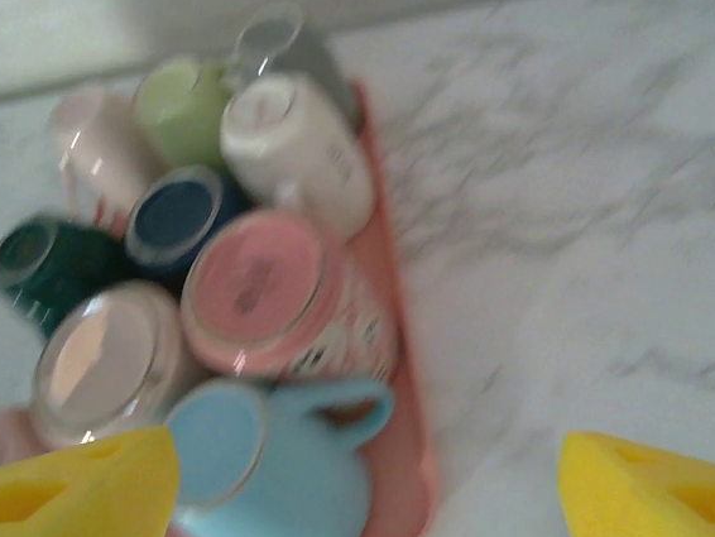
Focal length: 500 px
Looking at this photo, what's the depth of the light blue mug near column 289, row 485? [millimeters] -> 216 millimetres.
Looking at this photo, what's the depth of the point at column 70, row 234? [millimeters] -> 310 millimetres.
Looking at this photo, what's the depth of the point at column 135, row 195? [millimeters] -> 418 millimetres.
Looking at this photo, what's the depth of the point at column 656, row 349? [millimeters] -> 279 millimetres.
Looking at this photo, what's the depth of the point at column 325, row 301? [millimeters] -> 224 millimetres.
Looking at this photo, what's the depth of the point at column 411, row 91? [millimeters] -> 429 millimetres.
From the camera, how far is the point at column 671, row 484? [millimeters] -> 68 millimetres.
